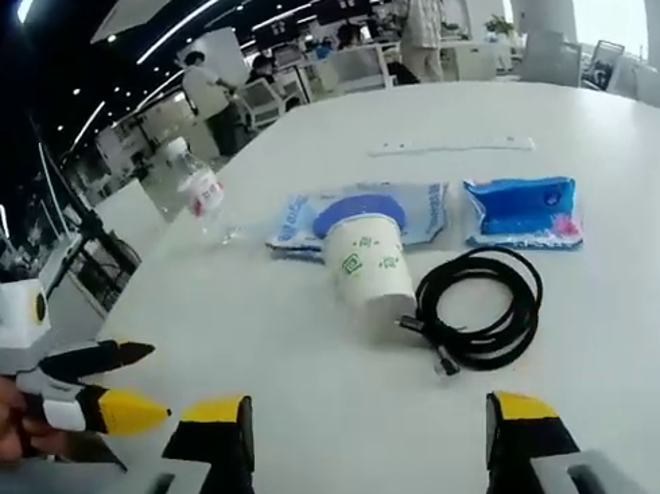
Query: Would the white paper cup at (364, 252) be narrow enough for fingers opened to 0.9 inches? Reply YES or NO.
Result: NO
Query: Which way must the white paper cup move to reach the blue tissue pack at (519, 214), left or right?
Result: Right
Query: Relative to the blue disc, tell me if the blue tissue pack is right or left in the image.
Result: Right
